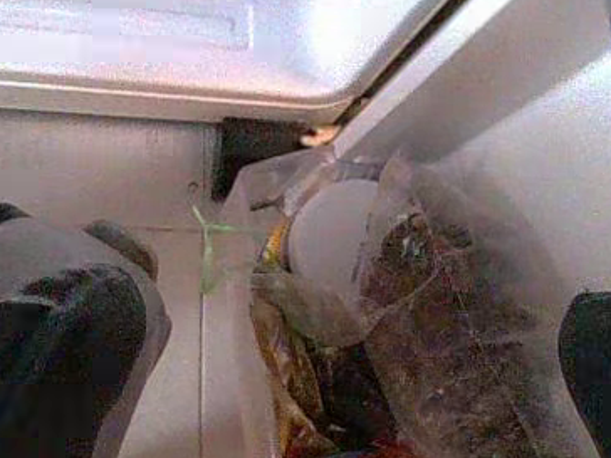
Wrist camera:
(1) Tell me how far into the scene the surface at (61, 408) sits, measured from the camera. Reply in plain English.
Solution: The surface at (61, 408) lies at roughly 74 millimeters from the camera.
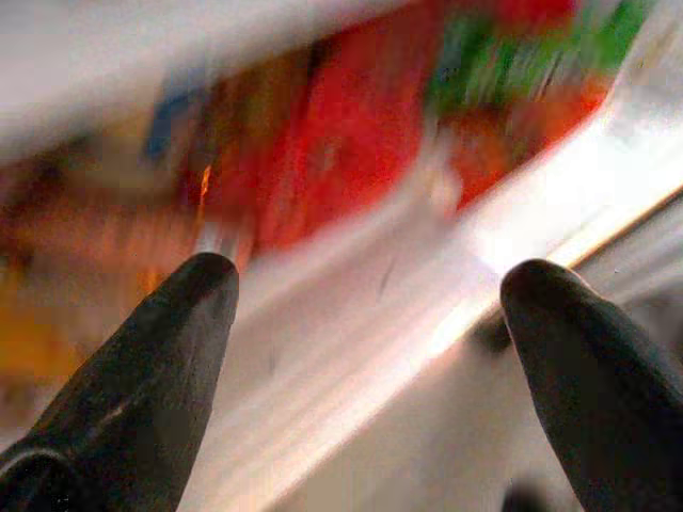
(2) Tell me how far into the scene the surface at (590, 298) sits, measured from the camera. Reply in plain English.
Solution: The surface at (590, 298) lies at roughly 81 millimeters from the camera.
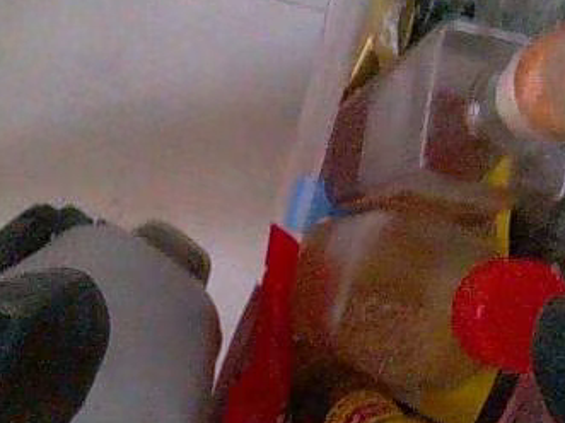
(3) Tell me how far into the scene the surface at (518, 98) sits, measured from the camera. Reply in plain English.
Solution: The surface at (518, 98) lies at roughly 205 millimeters from the camera.
